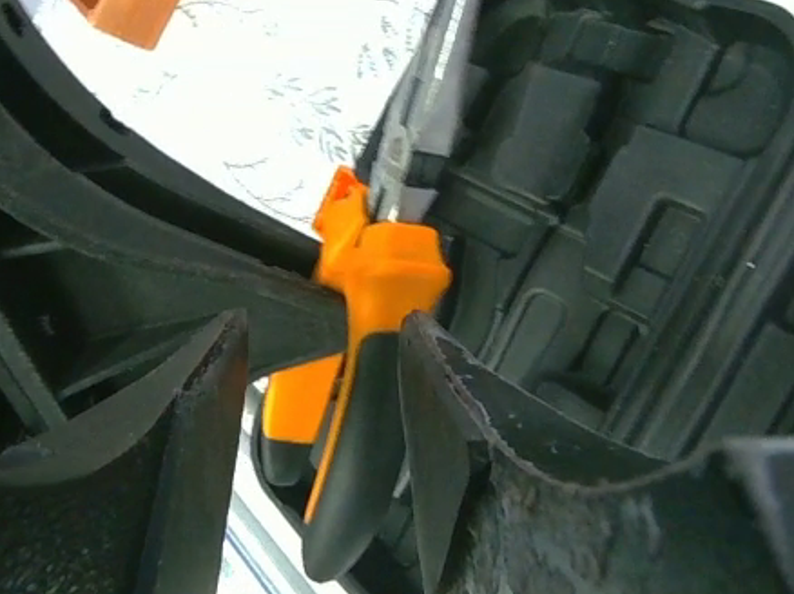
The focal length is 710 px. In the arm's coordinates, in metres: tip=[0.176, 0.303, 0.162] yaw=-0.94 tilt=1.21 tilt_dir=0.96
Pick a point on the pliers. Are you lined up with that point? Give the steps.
Pliers: pixel (381, 256)
Going straight down, the gripper lands at: (361, 330)
Offset right in the image ~ 0.008 m
Offset up in the image ~ 0.015 m
Image right, in the arm's axes = (cos(yaw), sin(yaw)) = (cos(-0.94), sin(-0.94)) = (0.590, -0.808)
Image up, in the arm's axes = (-sin(yaw), cos(yaw)) = (0.808, 0.590)
Move = offset right * image right + offset up * image up = 0.008 * (0.590, -0.808) + 0.015 * (0.808, 0.590) = (0.017, 0.002) m
Goal = tip + move = (0.176, 0.303) + (0.017, 0.002) = (0.193, 0.305) m
Length of the move = sqrt(0.017**2 + 0.002**2) = 0.017 m
Lined up (within 0.02 m)? 0.017 < 0.02, so yes
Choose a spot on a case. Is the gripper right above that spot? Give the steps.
Case: pixel (671, 238)
Going straight down, the gripper lands at: (361, 330)
Offset right in the image ~ 0.034 m
Offset up in the image ~ 0.036 m
Image right, in the arm's axes = (cos(yaw), sin(yaw)) = (cos(-0.94), sin(-0.94)) = (0.590, -0.808)
Image up, in the arm's axes = (-sin(yaw), cos(yaw)) = (0.808, 0.590)
Move = offset right * image right + offset up * image up = 0.034 * (0.590, -0.808) + 0.036 * (0.808, 0.590) = (0.049, -0.006) m
Goal = tip + move = (0.176, 0.303) + (0.049, -0.006) = (0.225, 0.297) m
Length of the move = sqrt(0.049**2 + (-0.006)**2) = 0.049 m
Lined up (within 0.02 m)? 0.049 >= 0.02, so no
